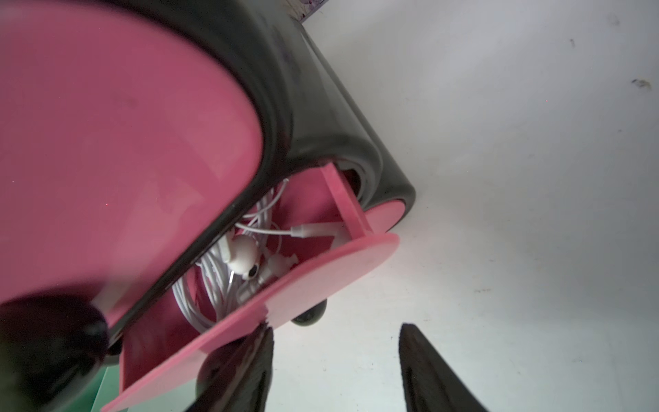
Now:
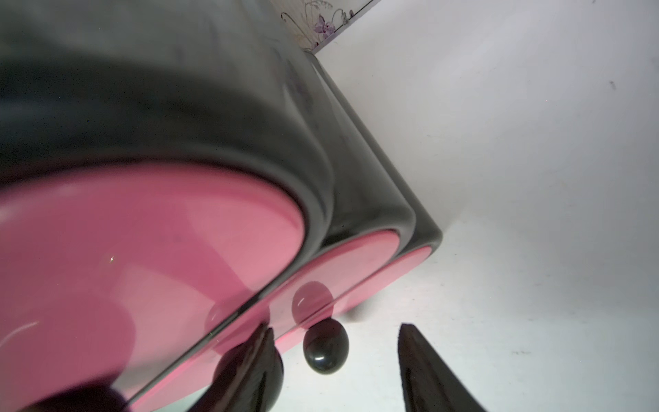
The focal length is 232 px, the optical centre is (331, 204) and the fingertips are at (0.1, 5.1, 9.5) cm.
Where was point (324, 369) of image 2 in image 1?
[303, 320]
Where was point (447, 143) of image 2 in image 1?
[422, 105]
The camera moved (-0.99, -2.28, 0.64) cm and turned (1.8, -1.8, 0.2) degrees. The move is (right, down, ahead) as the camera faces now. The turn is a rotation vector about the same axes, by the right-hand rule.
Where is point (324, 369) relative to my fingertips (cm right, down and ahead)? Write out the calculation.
Match in image 1: (303, 320)
Lens distortion: small
Corrected for the turn = (303, 320) rotated by (-1.8, 1.8, -0.2) degrees = (310, 329)
Disparity in y = 329 - 369 = -40 px
Pixels from centre = 329 - 204 = 125 px
Depth = (focal length · move down - pixels from centre · move ahead) / disparity = (232 · (-2.28) - 125 · 0.64) / (-40) = (-528.96 - 80) / (-40) = -608.96 / (-40) = 15.2 cm
Right of the camera ≈ -0.4 cm
Down from the camera ≈ 10.1 cm
Offset = (right, down, depth) - fingertips = (-0.4, 10.1, 15.2) - (0.1, 5.1, 9.5) = (-0.5, 5.0, 5.7) cm
Is that point where the fingertips would close? no
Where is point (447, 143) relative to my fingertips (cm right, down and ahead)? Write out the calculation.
Match in image 1: (422, 105)
Lens distortion: small, but non-square pixels can throw off triangulation
Depth by eye ≈ 16.9 cm
Right of the camera ≈ 8.5 cm
Down from the camera ≈ -4.2 cm
Offset = (right, down, depth) - fingertips = (8.5, -4.2, 16.9) - (0.1, 5.1, 9.5) = (8.4, -9.3, 7.4) cm
Is that point where the fingertips would close? no
